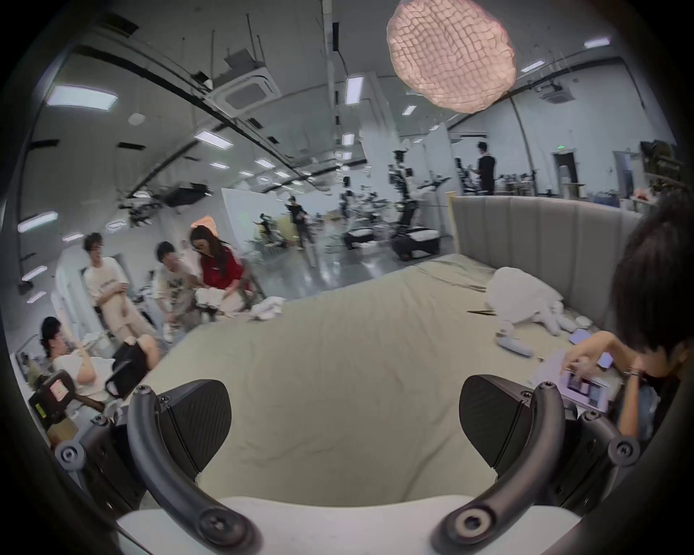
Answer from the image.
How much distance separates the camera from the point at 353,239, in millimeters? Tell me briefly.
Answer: From the viewpoint of this photo, the point at 353,239 is 4095mm away.
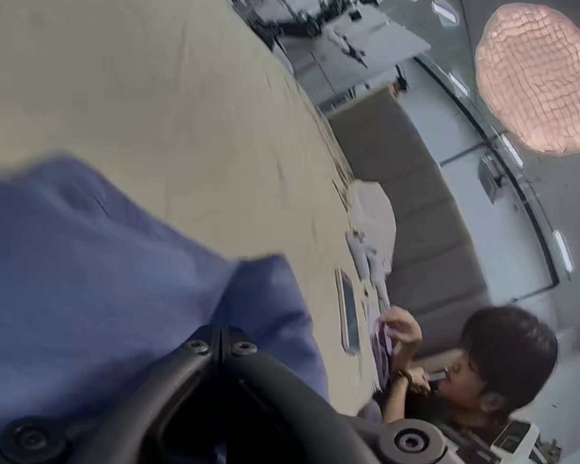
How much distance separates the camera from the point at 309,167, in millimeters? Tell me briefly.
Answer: From the viewpoint of this photo, the point at 309,167 is 576mm away.
